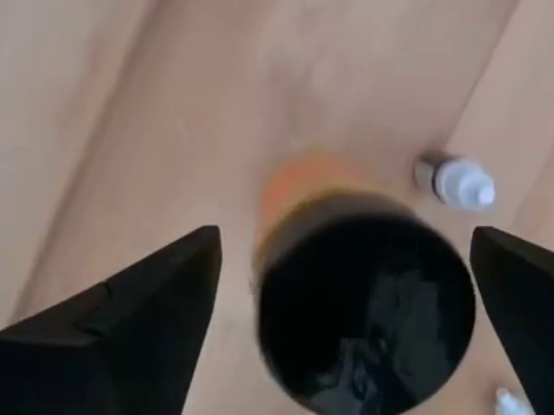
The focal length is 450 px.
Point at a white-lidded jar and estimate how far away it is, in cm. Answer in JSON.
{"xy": [453, 177], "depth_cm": 17.0}
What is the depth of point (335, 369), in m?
0.089
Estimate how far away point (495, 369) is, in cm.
22.5
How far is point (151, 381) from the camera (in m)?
0.072
